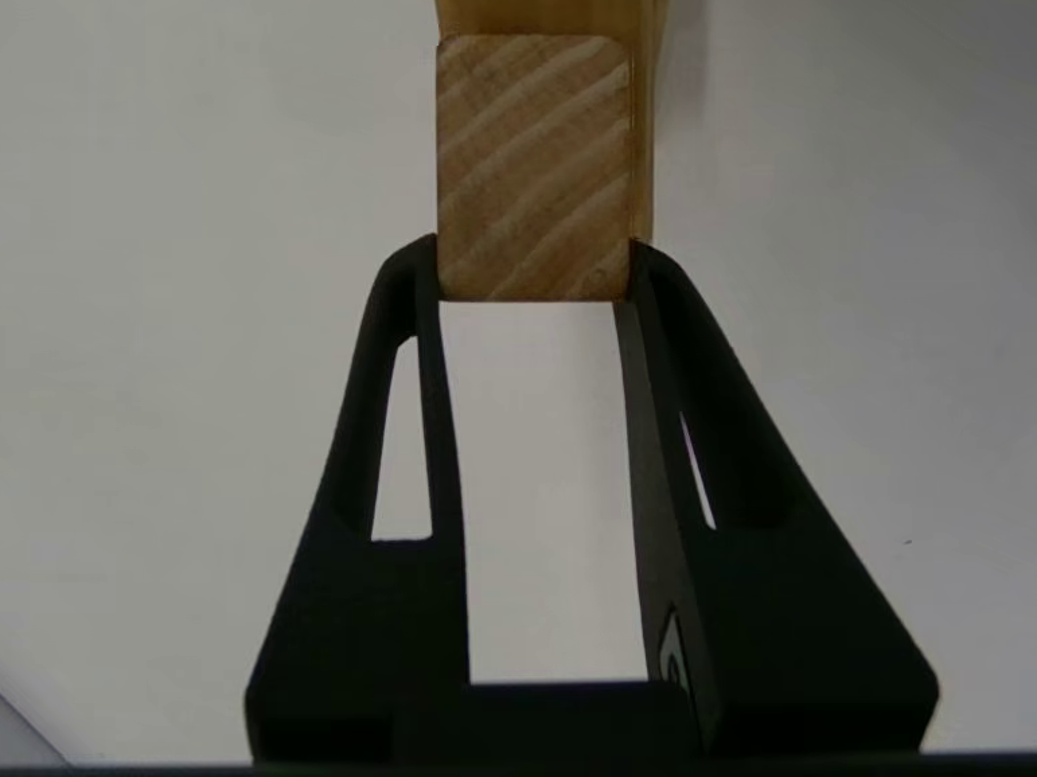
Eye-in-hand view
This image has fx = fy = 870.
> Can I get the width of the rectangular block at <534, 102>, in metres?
approximately 0.024m
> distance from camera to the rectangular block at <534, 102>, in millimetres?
approximately 103mm
